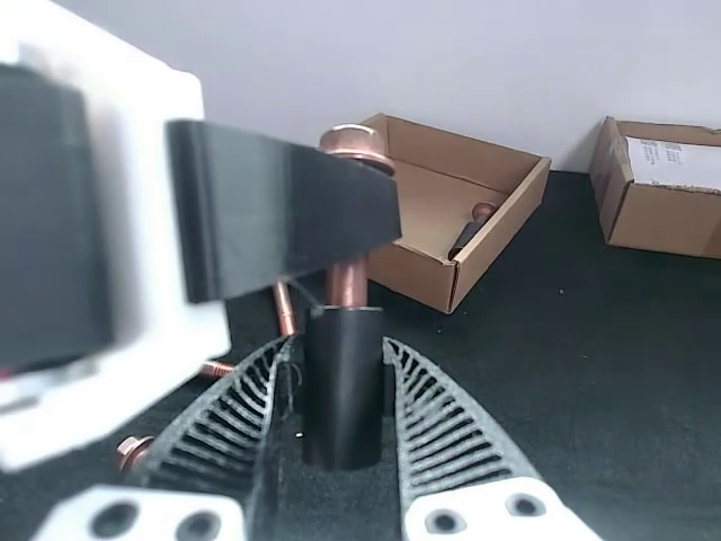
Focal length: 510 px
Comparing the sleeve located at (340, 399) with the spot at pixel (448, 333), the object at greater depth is the spot at pixel (448, 333).
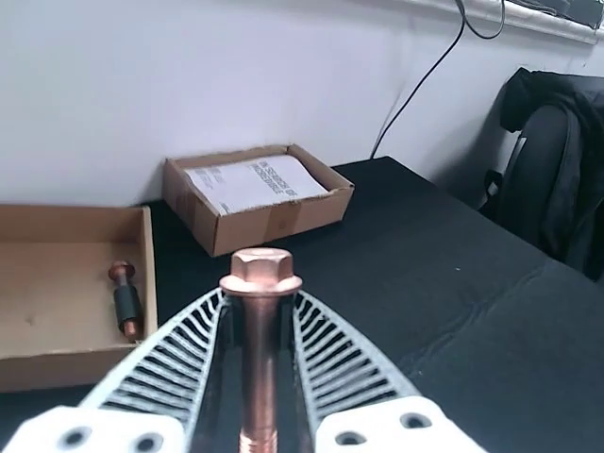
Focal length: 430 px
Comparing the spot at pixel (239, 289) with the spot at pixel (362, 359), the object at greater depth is the spot at pixel (239, 289).
